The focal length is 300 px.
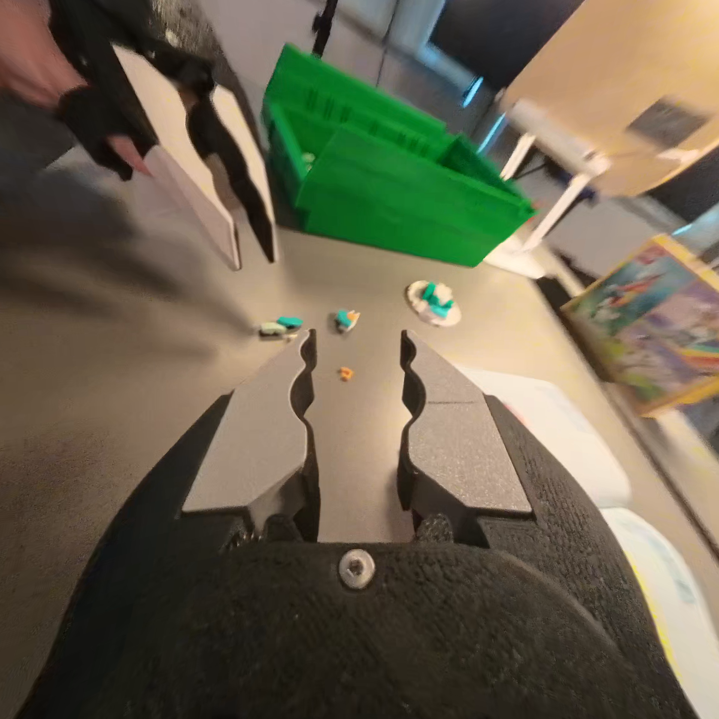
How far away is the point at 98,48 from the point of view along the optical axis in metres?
0.13

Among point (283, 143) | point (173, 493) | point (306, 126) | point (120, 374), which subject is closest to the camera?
point (173, 493)

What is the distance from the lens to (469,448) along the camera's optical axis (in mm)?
76

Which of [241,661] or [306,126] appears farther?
[306,126]

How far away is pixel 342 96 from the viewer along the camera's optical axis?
0.38 meters

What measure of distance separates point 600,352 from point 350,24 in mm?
2741

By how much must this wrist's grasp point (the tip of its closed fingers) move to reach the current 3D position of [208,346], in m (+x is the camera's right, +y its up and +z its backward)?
(-0.094, -0.005, -0.034)

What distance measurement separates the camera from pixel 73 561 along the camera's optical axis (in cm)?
11.2

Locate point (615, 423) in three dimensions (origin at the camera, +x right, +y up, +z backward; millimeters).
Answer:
(292, -73, -344)

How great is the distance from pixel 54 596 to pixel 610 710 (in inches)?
6.26

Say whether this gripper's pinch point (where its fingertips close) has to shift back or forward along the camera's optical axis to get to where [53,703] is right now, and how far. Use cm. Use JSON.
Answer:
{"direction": "back", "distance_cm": 11.3}

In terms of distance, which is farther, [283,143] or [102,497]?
[283,143]

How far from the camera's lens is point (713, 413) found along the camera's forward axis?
1.61 meters

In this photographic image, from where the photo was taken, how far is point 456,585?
0.05 meters

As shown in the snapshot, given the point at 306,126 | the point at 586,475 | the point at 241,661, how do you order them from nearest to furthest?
the point at 241,661, the point at 586,475, the point at 306,126

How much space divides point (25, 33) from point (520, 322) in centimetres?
46.1

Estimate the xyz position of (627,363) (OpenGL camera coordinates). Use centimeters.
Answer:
(35.6, -0.5, -40.1)

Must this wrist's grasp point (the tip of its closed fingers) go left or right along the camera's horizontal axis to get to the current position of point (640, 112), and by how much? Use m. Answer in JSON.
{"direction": "right", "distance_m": 0.349}

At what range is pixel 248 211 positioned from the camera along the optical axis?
19.3cm

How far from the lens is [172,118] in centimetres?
14.9

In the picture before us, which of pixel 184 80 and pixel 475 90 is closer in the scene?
pixel 184 80

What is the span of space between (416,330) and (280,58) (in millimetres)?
344

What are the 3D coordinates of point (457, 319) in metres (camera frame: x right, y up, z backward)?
(0.107, 0.043, -0.328)

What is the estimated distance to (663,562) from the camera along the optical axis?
0.22m

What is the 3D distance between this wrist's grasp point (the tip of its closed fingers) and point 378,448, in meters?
0.08

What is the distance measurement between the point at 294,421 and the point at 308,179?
245 millimetres

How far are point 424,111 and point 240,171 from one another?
295.4 centimetres
